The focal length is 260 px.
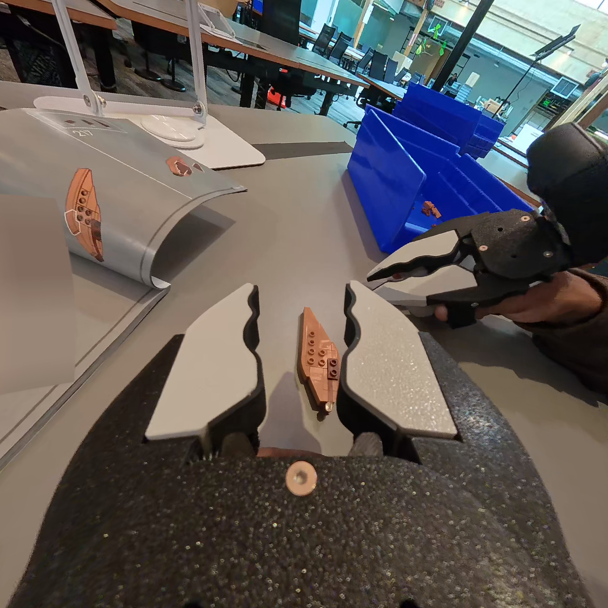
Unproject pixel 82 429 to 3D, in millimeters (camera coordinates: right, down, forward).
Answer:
(-108, 61, 125)

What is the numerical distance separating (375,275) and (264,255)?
4.57 inches

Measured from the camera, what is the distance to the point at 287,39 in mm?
2419

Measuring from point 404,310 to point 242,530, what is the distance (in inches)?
10.40

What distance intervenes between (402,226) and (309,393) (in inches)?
8.56

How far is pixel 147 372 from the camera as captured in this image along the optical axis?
0.077 meters

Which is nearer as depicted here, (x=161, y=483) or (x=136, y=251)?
(x=161, y=483)

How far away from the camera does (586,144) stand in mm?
139

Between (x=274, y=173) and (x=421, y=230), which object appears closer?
(x=421, y=230)

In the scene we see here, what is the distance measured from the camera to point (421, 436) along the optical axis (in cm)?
6.1

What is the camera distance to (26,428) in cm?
11.5

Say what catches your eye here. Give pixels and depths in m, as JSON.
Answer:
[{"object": "open instruction booklet", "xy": [130, 196], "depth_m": 0.156}, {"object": "blue bin", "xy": [385, 196], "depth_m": 0.341}, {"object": "brown boat-shaped lego assembly", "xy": [317, 358], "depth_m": 0.188}]

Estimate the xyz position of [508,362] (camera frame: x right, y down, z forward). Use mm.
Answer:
(228, 64, 285)

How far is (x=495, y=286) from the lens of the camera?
0.682 feet

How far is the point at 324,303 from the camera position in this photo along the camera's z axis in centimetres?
24.2

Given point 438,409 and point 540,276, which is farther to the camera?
point 540,276

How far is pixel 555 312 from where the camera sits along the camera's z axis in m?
0.229

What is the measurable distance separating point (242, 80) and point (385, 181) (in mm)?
2375
